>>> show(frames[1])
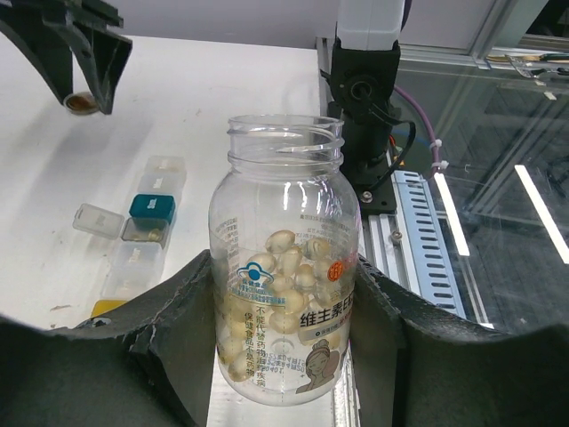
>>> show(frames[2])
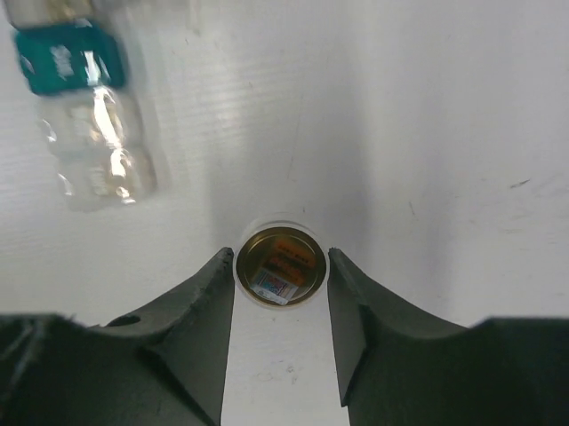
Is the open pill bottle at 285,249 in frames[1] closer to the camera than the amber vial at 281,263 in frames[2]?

yes

